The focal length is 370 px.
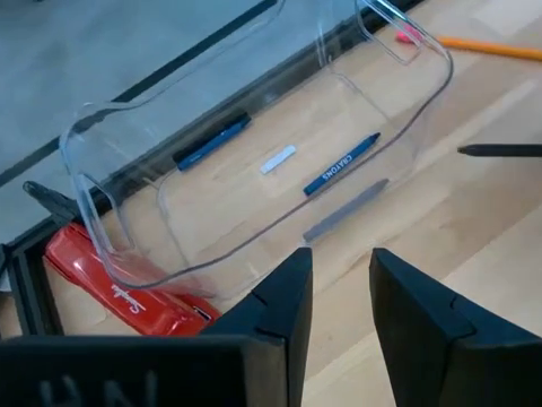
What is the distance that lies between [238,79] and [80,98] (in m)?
1.708

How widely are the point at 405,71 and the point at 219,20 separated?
5.624 feet

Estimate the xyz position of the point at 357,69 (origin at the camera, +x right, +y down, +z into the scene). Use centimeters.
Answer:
(9.1, -14.0, 37.5)

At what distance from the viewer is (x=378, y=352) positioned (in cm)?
26.0

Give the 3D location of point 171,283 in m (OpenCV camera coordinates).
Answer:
(-0.067, 0.054, 0.255)

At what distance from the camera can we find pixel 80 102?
1.812 meters

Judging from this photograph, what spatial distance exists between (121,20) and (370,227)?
85.67 inches

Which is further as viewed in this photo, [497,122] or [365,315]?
[497,122]

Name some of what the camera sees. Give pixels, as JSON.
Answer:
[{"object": "clear bin", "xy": [112, 204]}]

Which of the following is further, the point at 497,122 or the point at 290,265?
the point at 497,122

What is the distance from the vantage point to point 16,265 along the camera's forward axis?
362 mm

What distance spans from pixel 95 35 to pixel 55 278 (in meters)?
2.042

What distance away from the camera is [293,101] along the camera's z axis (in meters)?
0.380

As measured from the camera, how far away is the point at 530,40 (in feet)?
1.095

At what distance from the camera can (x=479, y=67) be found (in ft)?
1.105

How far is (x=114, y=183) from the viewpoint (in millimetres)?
380

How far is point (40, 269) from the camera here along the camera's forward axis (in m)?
0.363

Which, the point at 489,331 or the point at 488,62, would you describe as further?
the point at 488,62
